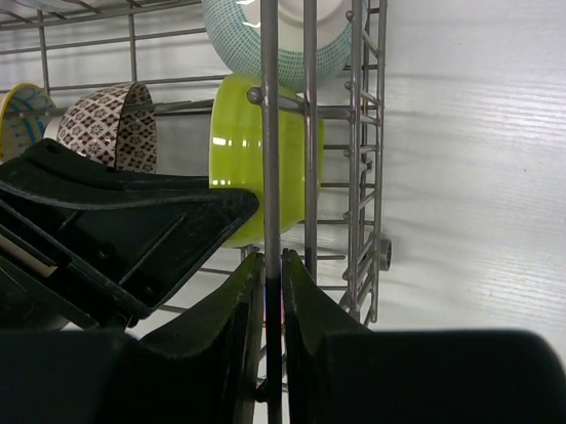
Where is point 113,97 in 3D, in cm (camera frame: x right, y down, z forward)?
(-11.5, -7.7, 27.3)

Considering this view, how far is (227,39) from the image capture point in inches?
9.94

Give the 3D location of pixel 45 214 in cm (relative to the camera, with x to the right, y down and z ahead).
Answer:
(-11.1, 0.1, 18.9)

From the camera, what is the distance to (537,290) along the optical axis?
31.5 cm

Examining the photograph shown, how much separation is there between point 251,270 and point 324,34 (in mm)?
170

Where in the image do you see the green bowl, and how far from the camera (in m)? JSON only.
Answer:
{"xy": [240, 146], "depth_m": 0.202}

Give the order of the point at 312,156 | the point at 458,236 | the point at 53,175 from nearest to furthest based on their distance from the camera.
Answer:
1. the point at 312,156
2. the point at 53,175
3. the point at 458,236

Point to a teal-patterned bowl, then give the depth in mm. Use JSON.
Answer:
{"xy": [290, 45], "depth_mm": 235}

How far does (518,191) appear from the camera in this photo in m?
0.307

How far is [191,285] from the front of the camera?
41.9 cm

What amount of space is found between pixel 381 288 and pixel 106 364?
338mm

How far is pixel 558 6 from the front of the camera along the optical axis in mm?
278

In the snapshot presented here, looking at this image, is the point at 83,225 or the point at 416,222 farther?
the point at 416,222

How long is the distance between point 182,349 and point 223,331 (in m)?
0.016

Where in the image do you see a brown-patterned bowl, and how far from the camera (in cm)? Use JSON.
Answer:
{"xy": [112, 126], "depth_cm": 26.1}

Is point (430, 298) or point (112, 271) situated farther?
point (430, 298)

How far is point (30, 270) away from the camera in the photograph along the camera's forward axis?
0.614 ft

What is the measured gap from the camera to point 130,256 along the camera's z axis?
20.2 cm

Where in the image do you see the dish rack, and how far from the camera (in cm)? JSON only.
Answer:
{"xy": [270, 80], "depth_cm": 11.0}

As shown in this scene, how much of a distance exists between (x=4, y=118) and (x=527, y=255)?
41.8 centimetres

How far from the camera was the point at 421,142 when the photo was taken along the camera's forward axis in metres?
0.324
